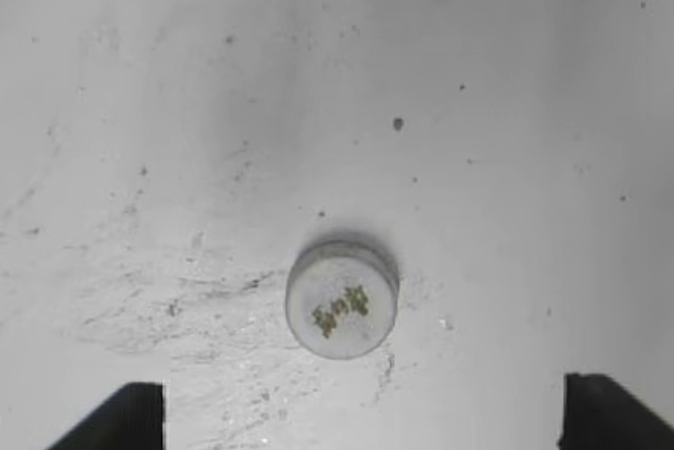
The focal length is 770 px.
Input: Let's figure out how wide the cap is. I need it in cm.
Output: 2.8
Input: camera to the cap distance pls
I need it in cm.
Output: 19.7
